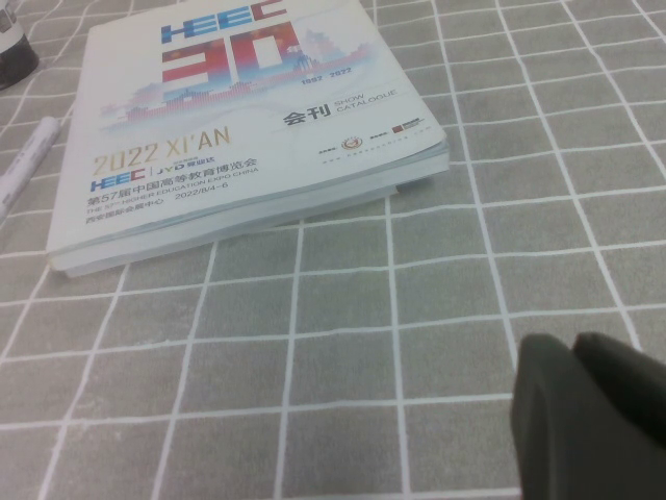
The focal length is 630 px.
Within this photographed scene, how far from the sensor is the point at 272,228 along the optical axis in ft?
1.079

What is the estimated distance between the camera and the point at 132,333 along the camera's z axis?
0.961 feet

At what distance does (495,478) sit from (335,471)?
2.15 inches

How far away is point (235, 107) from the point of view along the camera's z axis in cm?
37.0

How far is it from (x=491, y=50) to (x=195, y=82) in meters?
0.193

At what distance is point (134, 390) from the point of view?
0.269m

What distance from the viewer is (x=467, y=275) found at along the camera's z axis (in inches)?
10.98

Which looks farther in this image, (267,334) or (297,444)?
(267,334)

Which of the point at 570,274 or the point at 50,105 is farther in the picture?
the point at 50,105

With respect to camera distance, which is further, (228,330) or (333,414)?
(228,330)

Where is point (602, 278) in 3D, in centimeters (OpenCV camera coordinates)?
(11.5, 0.9, 26.3)

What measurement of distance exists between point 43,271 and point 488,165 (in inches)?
9.56

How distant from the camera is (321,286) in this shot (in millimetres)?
292

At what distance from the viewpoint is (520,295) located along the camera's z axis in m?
0.265

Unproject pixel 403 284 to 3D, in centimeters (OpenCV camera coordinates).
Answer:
(3.5, 1.3, 28.3)

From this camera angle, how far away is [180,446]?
24.4 cm

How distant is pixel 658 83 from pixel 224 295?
26.7 cm

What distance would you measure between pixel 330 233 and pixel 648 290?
145 millimetres

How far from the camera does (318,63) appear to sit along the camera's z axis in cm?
38.9

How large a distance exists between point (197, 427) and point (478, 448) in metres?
0.108

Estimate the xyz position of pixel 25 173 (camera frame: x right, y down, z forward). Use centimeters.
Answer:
(-18.7, -5.2, 39.7)

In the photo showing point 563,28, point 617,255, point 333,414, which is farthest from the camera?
point 563,28

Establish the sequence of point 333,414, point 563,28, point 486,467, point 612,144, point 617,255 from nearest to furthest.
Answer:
point 486,467 < point 333,414 < point 617,255 < point 612,144 < point 563,28
